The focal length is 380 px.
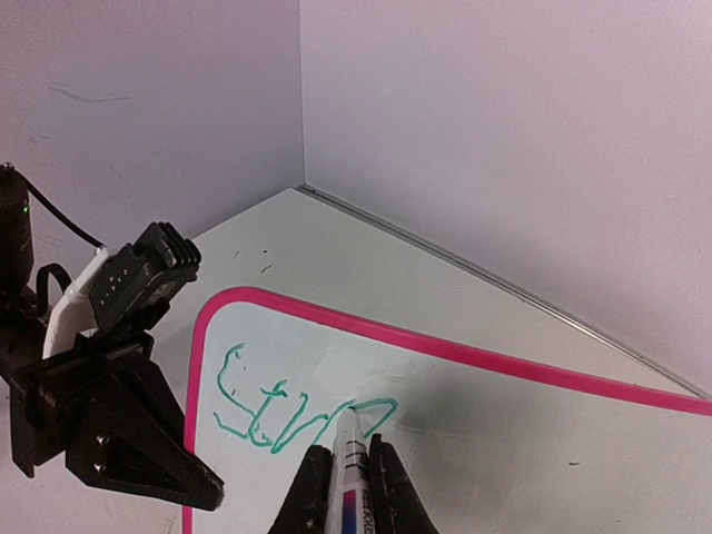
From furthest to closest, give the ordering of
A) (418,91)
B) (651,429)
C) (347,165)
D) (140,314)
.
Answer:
(347,165) > (418,91) > (140,314) > (651,429)

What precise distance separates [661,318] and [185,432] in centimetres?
55.8

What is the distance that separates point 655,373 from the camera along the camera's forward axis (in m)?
0.400

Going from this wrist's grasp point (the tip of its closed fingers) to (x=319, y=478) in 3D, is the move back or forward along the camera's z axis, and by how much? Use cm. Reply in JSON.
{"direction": "back", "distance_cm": 2.0}

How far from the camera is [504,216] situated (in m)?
0.522

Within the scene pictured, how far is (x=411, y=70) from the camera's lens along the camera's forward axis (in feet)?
1.671

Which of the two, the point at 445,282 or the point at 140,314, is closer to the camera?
the point at 140,314

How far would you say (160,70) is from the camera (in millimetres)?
461

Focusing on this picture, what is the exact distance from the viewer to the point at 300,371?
0.480 feet

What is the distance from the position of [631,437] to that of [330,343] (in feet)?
0.423

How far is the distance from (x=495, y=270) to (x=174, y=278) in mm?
521

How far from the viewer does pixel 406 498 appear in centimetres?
6.6

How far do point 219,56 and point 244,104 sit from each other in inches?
3.96

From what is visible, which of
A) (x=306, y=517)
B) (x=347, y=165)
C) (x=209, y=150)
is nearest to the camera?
(x=306, y=517)

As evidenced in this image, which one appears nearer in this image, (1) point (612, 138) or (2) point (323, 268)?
(1) point (612, 138)

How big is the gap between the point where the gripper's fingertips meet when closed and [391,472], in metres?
0.020

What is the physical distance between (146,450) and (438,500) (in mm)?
133

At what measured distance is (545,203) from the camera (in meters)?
0.465

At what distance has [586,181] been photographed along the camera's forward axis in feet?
1.343

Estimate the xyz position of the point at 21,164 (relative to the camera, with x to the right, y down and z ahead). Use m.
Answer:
(-0.420, -0.133, 0.357)

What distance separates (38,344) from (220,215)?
0.535 metres

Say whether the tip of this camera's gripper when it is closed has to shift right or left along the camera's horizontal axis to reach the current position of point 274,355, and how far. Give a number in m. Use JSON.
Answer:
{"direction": "left", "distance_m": 0.032}

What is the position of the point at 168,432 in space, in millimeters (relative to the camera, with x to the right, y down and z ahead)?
(-88, 81, 162)

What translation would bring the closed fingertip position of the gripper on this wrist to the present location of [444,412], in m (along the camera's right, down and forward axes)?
(0.033, 0.002, 0.039)

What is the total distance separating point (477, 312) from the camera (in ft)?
1.621

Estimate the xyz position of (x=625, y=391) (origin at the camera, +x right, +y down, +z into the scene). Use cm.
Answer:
(10.6, 4.7, 11.5)

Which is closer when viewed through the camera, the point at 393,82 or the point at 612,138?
the point at 612,138
